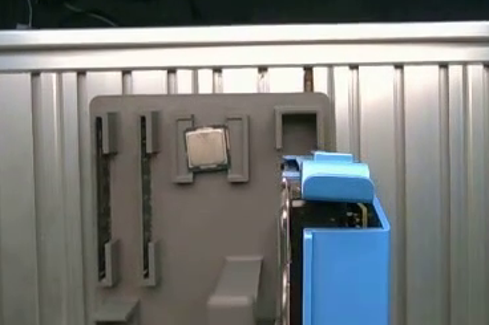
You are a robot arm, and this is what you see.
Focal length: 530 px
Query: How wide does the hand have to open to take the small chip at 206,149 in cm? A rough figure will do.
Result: 3
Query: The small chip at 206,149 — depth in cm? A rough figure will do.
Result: 44
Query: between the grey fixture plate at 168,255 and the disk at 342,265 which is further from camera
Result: grey fixture plate
